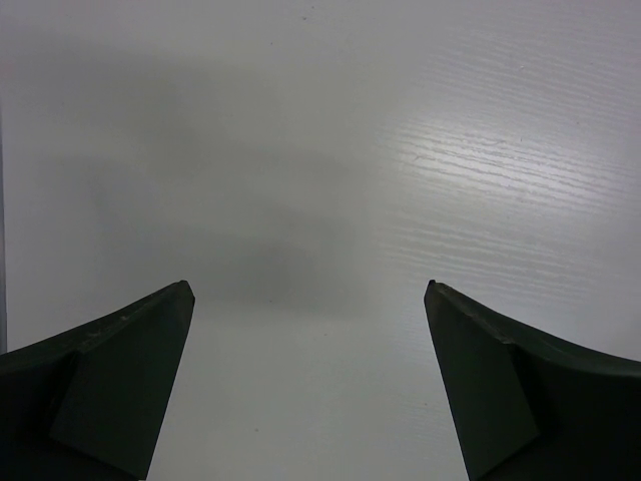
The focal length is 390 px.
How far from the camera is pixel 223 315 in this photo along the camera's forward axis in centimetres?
24.5

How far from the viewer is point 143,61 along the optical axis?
0.683 ft

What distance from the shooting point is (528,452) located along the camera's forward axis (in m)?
0.074

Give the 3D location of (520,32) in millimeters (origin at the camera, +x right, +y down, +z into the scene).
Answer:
(102, -108, 202)

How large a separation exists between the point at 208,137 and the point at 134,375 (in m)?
0.147

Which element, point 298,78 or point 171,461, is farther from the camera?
point 171,461

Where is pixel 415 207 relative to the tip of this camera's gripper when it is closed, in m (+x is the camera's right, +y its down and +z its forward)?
(0.059, -0.037, 0.077)

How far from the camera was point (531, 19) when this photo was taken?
0.200 m

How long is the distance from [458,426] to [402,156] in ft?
0.479

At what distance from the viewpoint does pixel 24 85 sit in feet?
0.695

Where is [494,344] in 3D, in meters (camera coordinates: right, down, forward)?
(0.038, 0.023, 0.087)

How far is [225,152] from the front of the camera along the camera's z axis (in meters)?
0.220

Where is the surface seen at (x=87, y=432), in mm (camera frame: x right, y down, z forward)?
(-51, 41, 84)

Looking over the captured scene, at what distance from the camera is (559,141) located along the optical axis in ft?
0.707

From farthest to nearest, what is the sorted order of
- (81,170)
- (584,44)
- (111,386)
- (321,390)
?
1. (321,390)
2. (81,170)
3. (584,44)
4. (111,386)

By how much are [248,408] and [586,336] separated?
8.75 inches

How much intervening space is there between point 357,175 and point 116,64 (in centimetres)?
14.3

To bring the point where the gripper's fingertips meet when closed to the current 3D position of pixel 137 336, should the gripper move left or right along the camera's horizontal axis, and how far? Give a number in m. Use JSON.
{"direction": "left", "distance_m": 0.044}

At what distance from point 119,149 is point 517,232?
0.233 meters

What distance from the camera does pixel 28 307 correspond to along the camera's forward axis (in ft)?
0.806

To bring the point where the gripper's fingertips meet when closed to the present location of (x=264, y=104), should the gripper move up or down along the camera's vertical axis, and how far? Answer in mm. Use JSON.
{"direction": "up", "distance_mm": 93}

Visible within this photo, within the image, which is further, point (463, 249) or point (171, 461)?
point (171, 461)

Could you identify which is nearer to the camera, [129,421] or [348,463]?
[129,421]

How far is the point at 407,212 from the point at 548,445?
6.58 inches

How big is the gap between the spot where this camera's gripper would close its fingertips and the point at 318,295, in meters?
0.092

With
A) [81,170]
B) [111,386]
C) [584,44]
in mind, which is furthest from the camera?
[81,170]

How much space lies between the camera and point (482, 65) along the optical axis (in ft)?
0.676
